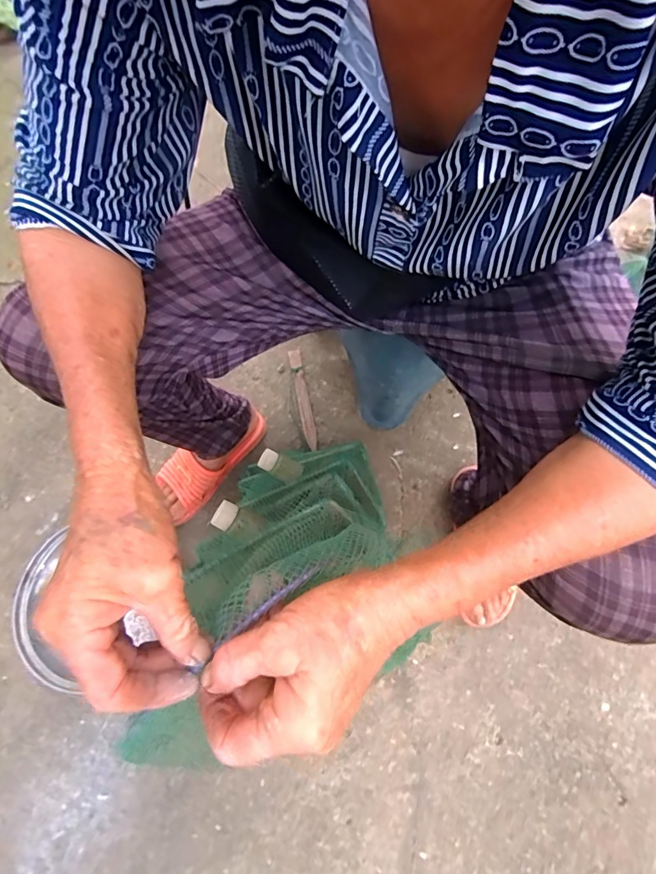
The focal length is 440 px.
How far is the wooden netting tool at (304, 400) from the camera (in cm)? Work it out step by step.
Opposite edges: (292, 350), (313, 451)
Physical size parallel to the image plane ≈ 17.7 cm
Apparent size = sqrt((313 - 292)^2 + (451 - 350)^2) = 103 px
Distance from the camera = focal length * physical size / apparent size = 440 * 17.7 / 103 = 75.6 cm
